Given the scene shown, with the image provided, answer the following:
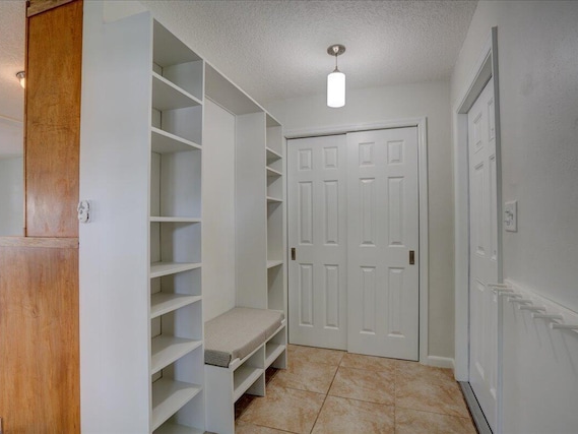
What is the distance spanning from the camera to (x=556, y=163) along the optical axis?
88 centimetres

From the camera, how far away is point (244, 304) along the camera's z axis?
2539mm

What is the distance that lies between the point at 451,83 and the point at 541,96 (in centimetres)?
172

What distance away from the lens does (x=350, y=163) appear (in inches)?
108

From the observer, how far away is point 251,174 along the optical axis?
2523 mm

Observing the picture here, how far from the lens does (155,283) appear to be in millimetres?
1761

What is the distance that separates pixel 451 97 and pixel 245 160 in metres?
1.82

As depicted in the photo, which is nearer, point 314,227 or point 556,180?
point 556,180

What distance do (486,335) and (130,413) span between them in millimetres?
2029

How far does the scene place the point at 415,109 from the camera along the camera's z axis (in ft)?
8.41

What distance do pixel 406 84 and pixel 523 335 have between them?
2.22 m

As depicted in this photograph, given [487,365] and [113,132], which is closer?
[113,132]

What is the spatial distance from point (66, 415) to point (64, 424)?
0.05 meters

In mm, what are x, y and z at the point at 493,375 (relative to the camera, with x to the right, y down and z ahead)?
(1191, 922, 1665)

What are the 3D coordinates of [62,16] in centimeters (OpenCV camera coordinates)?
(-119, -105, 161)

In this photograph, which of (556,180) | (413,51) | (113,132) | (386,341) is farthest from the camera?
(386,341)

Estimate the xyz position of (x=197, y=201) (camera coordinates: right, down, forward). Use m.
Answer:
(-0.52, -0.09, 1.70)

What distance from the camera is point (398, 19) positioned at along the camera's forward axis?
177 centimetres

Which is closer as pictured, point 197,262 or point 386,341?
point 197,262

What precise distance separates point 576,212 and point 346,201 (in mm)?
2026

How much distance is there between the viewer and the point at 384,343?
267cm

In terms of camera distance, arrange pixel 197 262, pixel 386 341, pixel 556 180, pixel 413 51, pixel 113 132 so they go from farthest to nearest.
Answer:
1. pixel 386 341
2. pixel 413 51
3. pixel 197 262
4. pixel 113 132
5. pixel 556 180

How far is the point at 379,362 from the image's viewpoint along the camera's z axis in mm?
2576
